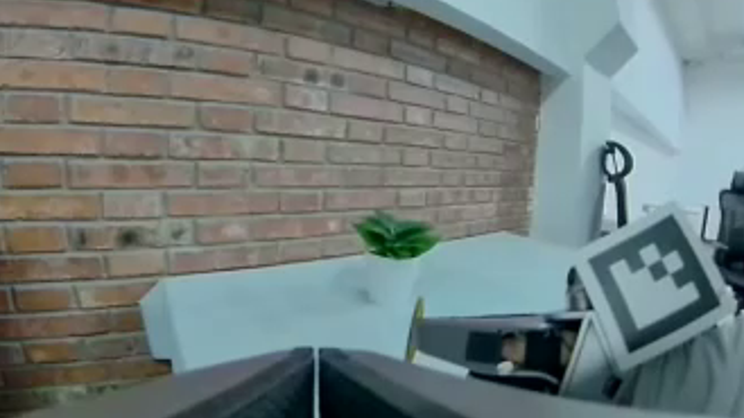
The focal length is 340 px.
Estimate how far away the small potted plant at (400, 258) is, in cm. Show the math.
Actual span: about 15.3 cm
Endpoints: (395, 217), (407, 300)
Apparent span = sqrt((407 - 395)^2 + (300 - 217)^2) = 84 px
Distance from the camera = focal length * actual span / apparent span = 340 * 15.3 / 84 = 61.9 cm
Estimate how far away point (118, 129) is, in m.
0.569
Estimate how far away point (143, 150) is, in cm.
59.6
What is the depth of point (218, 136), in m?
0.668
